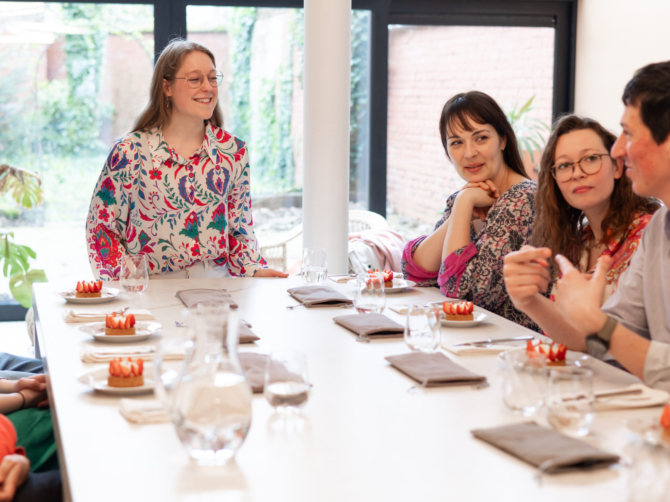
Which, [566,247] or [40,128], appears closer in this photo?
[566,247]

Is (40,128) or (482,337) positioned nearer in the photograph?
(482,337)

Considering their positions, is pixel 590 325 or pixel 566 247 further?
pixel 566 247

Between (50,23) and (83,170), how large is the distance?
0.99 metres

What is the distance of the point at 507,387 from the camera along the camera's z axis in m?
1.43

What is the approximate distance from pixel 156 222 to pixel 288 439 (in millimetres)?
1892

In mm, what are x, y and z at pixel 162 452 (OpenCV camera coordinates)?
(-277, 324, 1311)

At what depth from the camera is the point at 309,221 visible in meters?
4.15

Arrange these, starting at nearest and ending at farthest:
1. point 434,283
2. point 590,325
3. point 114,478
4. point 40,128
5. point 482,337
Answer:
1. point 114,478
2. point 590,325
3. point 482,337
4. point 434,283
5. point 40,128

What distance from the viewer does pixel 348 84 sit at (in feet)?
13.3

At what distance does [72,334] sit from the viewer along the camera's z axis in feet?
6.97

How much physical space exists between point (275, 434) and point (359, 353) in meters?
0.57

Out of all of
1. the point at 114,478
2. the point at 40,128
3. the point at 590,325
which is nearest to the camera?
the point at 114,478

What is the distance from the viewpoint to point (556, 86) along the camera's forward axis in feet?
20.0

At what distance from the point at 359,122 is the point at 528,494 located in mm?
4887

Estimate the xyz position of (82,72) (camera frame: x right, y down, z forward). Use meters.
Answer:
(-1.72, -1.21, 5.54)

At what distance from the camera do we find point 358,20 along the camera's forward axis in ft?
18.8

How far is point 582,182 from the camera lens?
230 centimetres

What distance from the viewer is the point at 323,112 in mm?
4019

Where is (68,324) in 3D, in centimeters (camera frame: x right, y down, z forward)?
(-73, 20, 224)

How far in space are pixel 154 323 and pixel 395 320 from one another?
0.66 metres

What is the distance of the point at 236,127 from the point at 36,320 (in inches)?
135

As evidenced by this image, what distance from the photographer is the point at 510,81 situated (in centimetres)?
606
